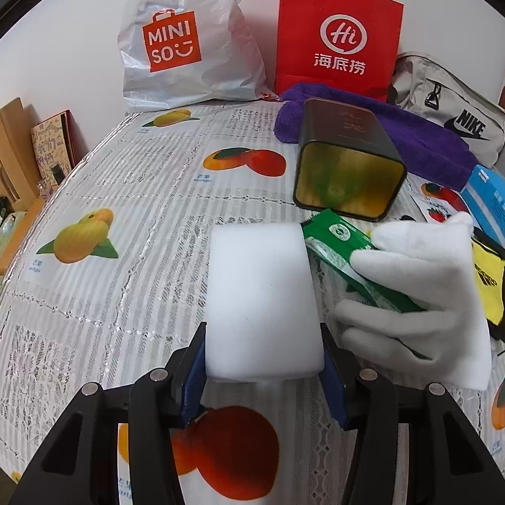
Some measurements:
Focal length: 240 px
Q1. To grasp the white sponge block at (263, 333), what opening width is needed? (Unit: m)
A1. 0.049

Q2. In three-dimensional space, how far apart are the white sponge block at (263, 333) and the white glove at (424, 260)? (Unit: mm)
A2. 88

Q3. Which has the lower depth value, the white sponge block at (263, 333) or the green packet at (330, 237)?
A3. white sponge block

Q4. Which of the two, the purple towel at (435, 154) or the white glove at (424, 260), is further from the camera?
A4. purple towel

